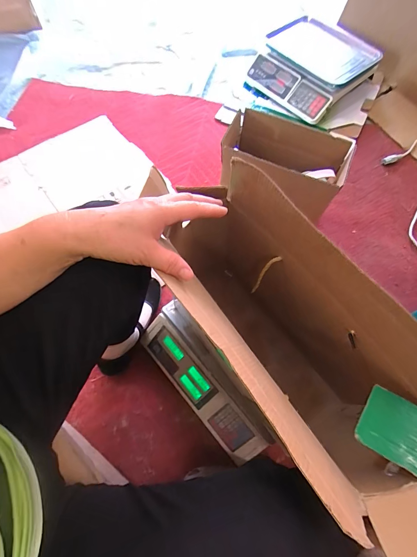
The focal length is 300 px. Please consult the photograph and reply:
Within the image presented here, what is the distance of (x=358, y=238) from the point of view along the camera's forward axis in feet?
2.771

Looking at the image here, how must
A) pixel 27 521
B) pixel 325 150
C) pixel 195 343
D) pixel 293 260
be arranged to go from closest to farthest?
pixel 27 521 → pixel 293 260 → pixel 195 343 → pixel 325 150

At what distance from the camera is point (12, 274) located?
10.91 inches

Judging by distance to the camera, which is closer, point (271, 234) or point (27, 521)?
point (27, 521)

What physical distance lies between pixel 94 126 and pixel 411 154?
104.6cm

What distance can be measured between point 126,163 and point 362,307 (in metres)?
0.836

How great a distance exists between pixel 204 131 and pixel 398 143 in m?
0.656

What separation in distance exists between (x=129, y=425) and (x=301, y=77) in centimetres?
115.6

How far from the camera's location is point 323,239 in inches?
12.00

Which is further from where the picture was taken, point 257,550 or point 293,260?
point 293,260

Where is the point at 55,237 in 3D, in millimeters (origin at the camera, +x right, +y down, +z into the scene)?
(-132, -36, 261)

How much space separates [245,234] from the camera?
0.479m

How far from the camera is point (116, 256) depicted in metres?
0.275

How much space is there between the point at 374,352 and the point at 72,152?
3.171ft

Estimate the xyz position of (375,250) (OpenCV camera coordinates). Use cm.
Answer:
(46.3, -7.8, 83.5)

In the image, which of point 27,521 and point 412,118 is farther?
point 412,118

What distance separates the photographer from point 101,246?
26.7 centimetres

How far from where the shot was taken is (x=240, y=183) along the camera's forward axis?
38.2cm

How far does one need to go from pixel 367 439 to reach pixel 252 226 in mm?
294

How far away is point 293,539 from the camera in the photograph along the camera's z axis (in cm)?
24.6

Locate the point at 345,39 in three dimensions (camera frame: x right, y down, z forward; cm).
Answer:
(50.3, -87.6, 110.3)

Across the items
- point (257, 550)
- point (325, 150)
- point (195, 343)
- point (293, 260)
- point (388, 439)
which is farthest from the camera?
point (325, 150)

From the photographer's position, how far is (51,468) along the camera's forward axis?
1.245 feet
